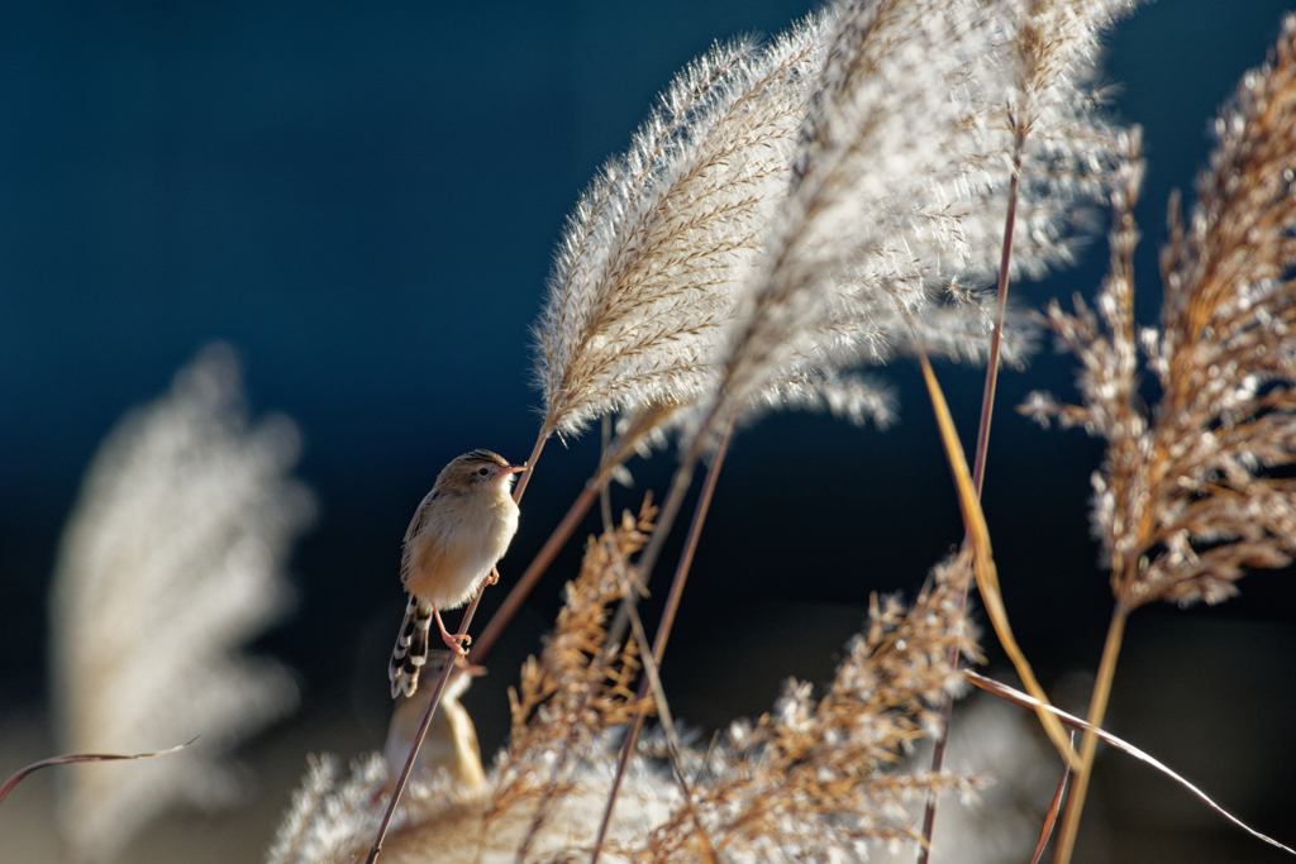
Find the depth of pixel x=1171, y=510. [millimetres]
292 mm
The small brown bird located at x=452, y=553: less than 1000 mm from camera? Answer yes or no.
yes
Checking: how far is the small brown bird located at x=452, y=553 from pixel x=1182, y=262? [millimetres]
287 mm
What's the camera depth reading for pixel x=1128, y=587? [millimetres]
301 mm
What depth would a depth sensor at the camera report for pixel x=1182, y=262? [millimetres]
289 mm
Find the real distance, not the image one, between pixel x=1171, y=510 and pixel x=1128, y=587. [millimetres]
25 mm
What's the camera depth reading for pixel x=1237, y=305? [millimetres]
286 mm
